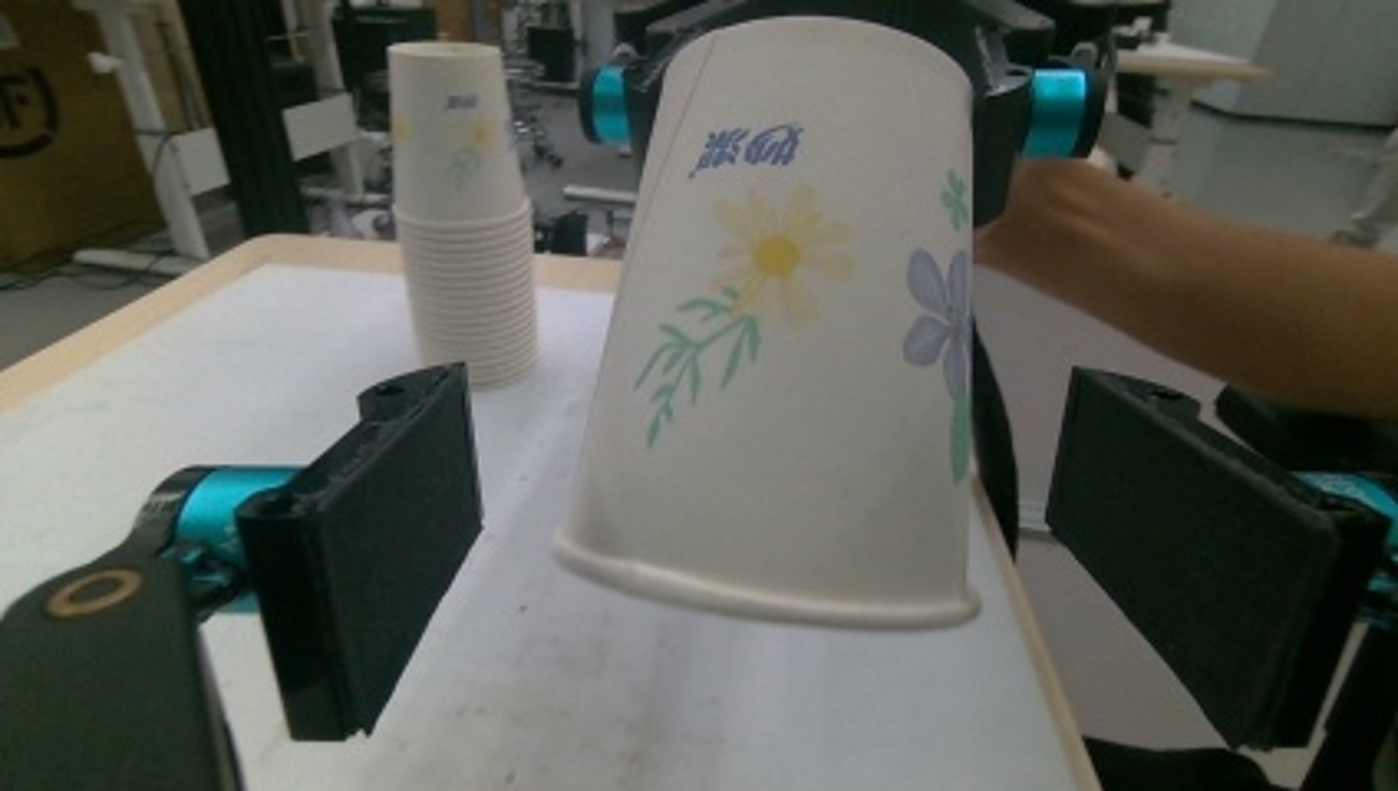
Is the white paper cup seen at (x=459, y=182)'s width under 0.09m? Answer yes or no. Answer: Yes
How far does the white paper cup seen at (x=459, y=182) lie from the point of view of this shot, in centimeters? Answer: Maybe 36cm.
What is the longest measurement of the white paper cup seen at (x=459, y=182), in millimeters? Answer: around 82mm
